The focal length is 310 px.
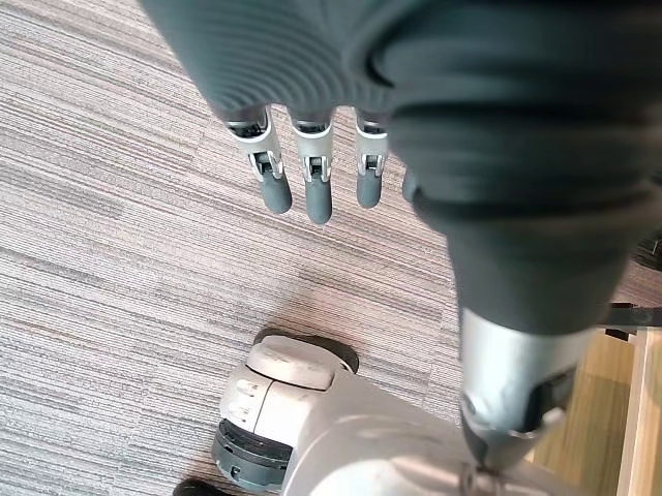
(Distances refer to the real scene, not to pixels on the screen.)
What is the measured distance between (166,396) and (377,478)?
1.714 feet

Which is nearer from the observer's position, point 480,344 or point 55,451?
point 480,344

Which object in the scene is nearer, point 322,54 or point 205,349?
point 322,54

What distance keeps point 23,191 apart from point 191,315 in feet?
1.09

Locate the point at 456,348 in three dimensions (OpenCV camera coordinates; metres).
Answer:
(0.230, 0.179, 0.607)

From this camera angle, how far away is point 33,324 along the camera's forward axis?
18.97 inches

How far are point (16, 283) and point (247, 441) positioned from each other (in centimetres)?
47.2

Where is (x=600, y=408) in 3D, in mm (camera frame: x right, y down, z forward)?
(415, 241, 491)

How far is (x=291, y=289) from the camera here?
0.56 m

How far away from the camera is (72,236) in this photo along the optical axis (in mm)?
506

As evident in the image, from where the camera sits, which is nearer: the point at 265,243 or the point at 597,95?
the point at 597,95

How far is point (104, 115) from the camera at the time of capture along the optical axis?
538 millimetres

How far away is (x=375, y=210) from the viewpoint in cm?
61.5

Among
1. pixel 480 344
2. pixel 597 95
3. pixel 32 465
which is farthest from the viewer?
pixel 32 465

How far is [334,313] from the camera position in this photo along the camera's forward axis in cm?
57.1

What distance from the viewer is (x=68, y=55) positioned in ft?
1.76

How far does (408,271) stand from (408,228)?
0.280ft

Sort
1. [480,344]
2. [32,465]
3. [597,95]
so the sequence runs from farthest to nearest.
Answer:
1. [32,465]
2. [480,344]
3. [597,95]

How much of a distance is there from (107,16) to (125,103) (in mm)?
175

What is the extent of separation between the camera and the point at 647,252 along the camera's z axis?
0.70 m

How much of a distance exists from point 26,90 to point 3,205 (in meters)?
0.20

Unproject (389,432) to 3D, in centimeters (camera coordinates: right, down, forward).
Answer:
(2.1, 7.2, 12.8)

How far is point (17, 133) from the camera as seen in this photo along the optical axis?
0.51 meters
